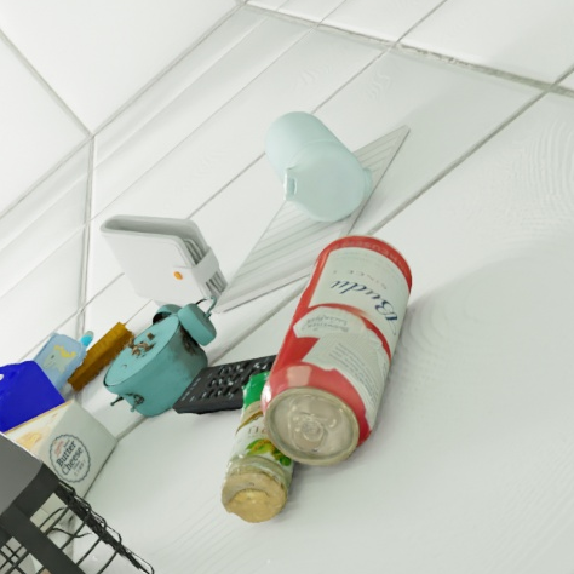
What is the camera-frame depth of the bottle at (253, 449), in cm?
68.3
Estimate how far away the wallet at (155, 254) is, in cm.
106.8
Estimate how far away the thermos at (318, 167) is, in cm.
101.3
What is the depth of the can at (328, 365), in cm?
68.7
